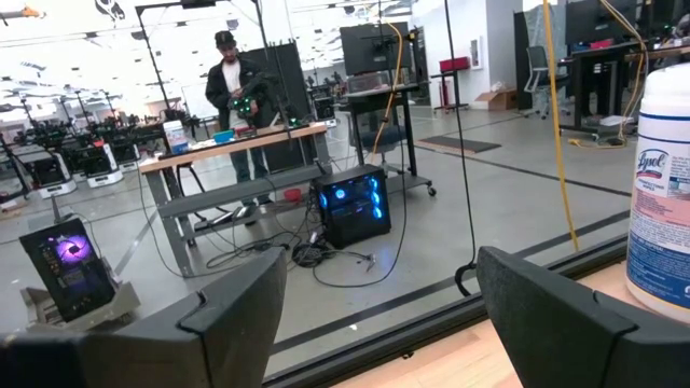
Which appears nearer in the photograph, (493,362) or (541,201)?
(493,362)

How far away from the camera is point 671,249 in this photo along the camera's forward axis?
5.96 inches

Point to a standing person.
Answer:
(232, 91)

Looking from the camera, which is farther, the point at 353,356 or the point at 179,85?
the point at 179,85

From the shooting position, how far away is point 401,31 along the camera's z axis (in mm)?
2298

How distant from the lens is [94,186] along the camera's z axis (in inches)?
166.84

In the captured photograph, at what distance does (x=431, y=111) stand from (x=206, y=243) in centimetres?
397.1

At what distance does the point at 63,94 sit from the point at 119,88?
0.56m

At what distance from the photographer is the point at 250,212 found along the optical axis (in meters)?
2.59

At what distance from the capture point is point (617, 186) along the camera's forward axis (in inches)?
85.62

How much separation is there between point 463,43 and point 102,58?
4330 millimetres

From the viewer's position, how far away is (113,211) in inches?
129.89

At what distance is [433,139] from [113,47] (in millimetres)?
3618

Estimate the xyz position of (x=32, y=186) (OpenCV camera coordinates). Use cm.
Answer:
(-352.1, -12.1, 385.7)

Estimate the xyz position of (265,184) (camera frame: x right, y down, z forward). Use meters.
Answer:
(-0.459, -0.072, 1.953)

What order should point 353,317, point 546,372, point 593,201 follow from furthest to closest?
point 593,201 → point 353,317 → point 546,372

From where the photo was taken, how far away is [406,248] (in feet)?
6.43

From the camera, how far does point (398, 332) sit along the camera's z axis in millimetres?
348
